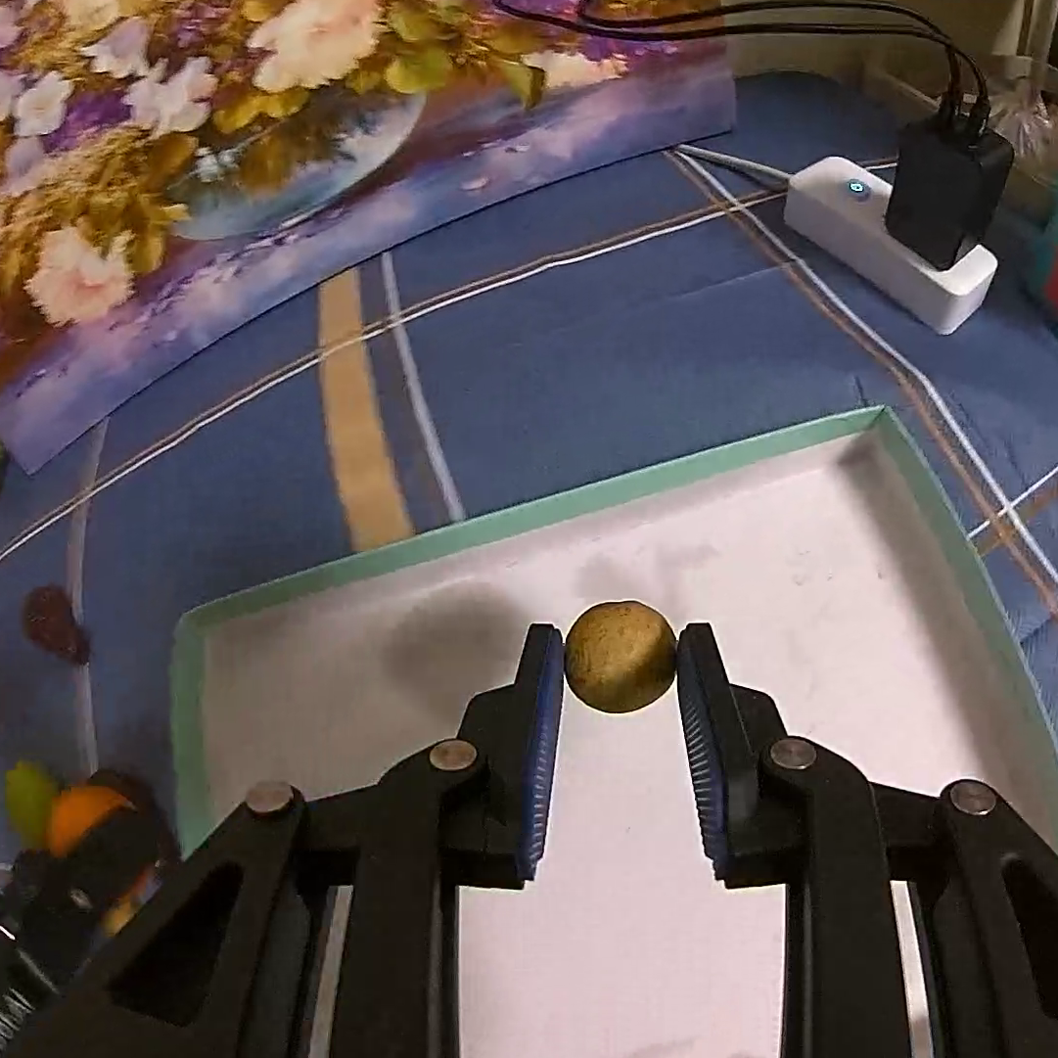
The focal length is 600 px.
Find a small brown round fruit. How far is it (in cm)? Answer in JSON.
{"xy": [621, 658], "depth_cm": 11.4}
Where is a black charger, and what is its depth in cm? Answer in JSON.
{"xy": [920, 227], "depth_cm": 23.2}
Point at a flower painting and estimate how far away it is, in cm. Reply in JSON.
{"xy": [225, 90], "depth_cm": 22.3}
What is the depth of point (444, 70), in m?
0.269
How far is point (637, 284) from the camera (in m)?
0.286
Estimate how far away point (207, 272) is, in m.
0.288
